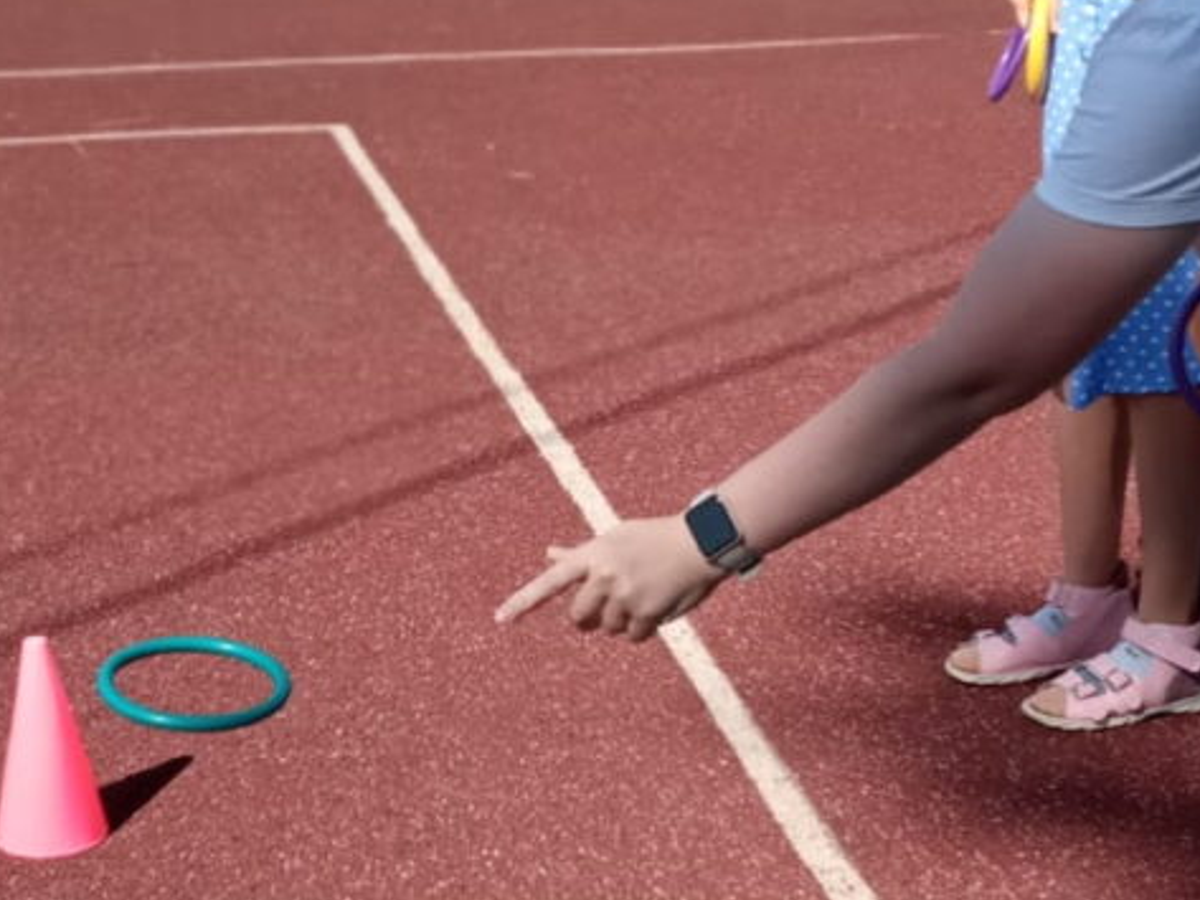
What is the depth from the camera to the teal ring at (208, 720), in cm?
408.6
